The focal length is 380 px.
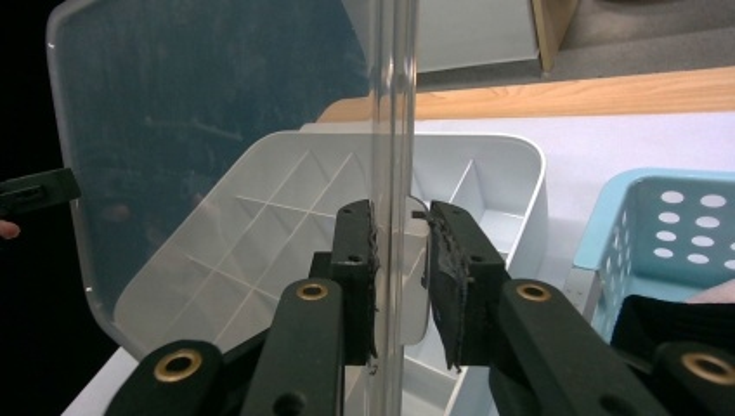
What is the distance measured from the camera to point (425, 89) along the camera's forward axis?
5.492ft

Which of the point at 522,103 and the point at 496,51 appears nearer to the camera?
the point at 522,103

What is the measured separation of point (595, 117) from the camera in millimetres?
335

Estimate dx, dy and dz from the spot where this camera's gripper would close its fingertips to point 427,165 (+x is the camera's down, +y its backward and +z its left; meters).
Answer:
(-0.045, -0.207, -0.043)

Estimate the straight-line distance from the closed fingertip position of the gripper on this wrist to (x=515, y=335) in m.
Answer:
0.055

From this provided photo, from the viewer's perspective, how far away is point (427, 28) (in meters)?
1.442

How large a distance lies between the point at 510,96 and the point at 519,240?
290mm

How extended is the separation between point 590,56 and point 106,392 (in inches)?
62.64

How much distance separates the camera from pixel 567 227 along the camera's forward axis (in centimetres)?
27.7

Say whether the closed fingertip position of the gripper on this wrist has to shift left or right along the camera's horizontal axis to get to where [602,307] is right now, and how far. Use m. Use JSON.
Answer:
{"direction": "right", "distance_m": 0.105}

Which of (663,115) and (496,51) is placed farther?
(496,51)

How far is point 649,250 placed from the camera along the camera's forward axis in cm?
21.7

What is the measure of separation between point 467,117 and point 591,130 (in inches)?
5.65

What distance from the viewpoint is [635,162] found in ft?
0.945

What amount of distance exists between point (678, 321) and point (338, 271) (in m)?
0.141

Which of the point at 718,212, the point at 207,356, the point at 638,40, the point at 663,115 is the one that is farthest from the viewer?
the point at 638,40

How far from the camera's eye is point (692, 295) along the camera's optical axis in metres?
0.214

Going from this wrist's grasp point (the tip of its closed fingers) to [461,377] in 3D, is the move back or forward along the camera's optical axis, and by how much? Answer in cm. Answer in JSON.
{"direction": "forward", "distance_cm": 5.2}

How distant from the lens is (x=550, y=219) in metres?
0.288

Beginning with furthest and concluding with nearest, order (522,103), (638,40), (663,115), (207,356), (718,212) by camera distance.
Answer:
(638,40)
(522,103)
(663,115)
(718,212)
(207,356)

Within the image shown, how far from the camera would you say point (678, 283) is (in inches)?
8.67

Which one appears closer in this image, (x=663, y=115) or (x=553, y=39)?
(x=663, y=115)

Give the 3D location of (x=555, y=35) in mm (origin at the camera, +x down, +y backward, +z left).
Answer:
(-637, -1370, -697)

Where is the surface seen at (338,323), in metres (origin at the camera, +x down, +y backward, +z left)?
(0.019, -0.061, 0.004)

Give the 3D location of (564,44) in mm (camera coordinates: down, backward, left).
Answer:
(-630, -1427, -759)

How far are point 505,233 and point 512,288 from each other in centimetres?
23.8

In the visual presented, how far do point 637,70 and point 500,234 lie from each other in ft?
4.096
